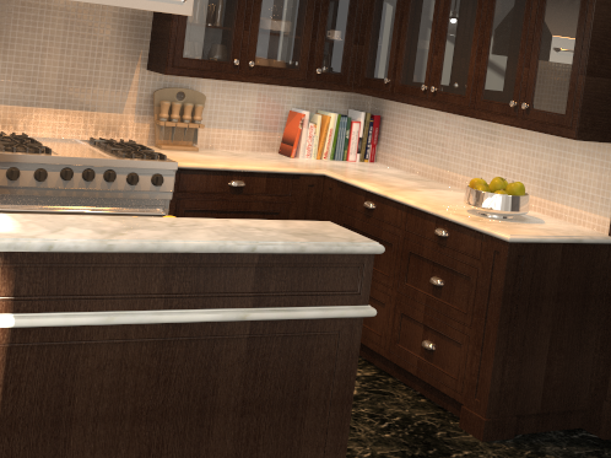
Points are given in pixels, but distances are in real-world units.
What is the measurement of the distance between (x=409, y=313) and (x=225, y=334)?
250 cm

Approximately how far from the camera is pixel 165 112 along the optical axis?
6.12m

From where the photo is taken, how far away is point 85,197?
5503 millimetres

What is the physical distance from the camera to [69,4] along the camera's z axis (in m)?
5.86

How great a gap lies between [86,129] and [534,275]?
2.67 metres

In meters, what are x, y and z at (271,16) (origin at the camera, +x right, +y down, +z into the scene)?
(-0.19, -1.21, 6.11)

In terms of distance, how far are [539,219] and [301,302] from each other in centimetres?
246

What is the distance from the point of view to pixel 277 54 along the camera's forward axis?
6176 millimetres

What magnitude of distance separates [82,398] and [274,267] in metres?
0.59

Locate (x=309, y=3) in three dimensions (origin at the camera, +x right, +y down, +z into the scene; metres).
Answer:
(0.02, -1.30, 6.19)

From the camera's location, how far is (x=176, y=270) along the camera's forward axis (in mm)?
2872

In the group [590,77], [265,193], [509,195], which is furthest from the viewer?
[265,193]

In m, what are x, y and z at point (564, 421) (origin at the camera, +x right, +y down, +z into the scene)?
(1.20, 0.88, 5.07)

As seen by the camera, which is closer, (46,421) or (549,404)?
(46,421)

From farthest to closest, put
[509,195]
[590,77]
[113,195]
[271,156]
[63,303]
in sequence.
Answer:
1. [271,156]
2. [113,195]
3. [509,195]
4. [590,77]
5. [63,303]

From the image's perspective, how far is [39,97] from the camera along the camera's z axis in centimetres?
591

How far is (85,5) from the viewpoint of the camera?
19.4 feet

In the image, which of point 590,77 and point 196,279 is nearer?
point 196,279

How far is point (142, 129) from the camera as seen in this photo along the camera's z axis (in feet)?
20.4

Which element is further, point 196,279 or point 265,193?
point 265,193

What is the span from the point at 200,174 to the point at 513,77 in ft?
5.71

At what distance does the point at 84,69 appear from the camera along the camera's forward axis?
5.98 meters

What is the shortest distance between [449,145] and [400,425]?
1.83 meters
